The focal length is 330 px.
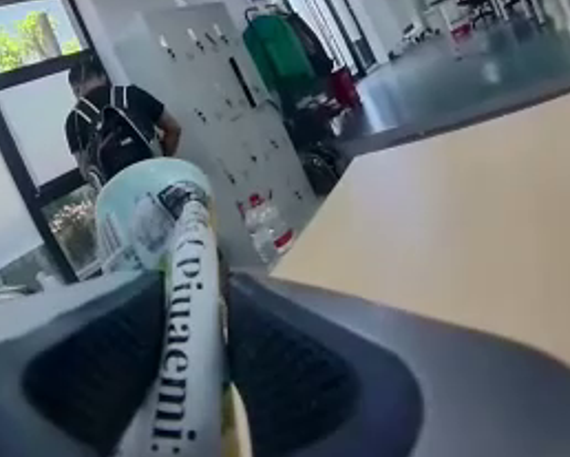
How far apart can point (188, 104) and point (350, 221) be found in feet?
4.62

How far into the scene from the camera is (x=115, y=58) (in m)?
1.84

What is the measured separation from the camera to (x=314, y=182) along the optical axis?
9.150ft

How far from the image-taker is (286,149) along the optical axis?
8.301 ft

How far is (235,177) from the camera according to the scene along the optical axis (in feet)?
6.80

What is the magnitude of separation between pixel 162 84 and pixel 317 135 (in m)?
1.69

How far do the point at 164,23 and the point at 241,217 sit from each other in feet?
4.29

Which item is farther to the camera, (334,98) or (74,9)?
(334,98)

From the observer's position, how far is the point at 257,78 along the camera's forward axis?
231.2 cm

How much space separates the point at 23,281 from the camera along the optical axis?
169.9 centimetres

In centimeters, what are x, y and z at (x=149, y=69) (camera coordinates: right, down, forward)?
(-80.6, -93.9, 174.8)

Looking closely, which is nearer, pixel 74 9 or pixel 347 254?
pixel 347 254

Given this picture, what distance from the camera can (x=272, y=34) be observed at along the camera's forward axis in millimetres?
2728

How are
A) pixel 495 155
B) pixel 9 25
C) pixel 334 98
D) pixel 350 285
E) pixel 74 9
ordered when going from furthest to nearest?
1. pixel 334 98
2. pixel 74 9
3. pixel 9 25
4. pixel 495 155
5. pixel 350 285

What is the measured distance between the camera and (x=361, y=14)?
5037 mm

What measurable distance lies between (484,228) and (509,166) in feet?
0.62

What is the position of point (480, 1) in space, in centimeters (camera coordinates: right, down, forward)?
(332.8, -323.5, 435.8)
